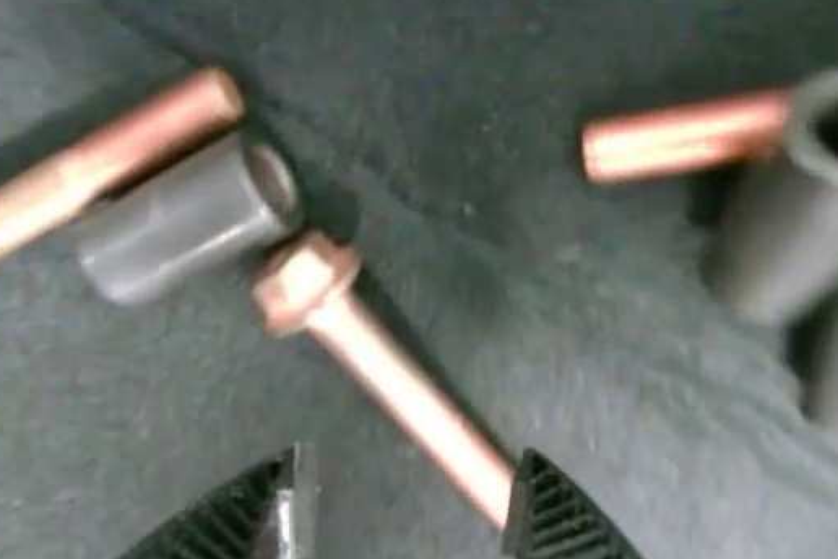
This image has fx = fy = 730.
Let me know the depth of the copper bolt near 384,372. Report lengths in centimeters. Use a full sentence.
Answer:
The copper bolt near 384,372 appears at a camera distance of 13.1 centimeters.
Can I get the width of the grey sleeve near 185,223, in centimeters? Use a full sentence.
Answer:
A grasp on the grey sleeve near 185,223 requires a jaw opening of about 1.7 centimeters.
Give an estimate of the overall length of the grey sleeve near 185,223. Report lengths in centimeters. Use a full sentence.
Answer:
The maximum extent of the grey sleeve near 185,223 is roughly 3.9 centimeters.
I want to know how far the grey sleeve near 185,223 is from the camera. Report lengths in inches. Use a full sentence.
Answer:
Looking through the camera, the grey sleeve near 185,223 is about 4.7 inches away.
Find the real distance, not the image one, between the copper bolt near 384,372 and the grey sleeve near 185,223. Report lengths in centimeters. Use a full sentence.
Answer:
The estimated distance from the grey sleeve near 185,223 to the copper bolt near 384,372 is 4.2 centimeters.
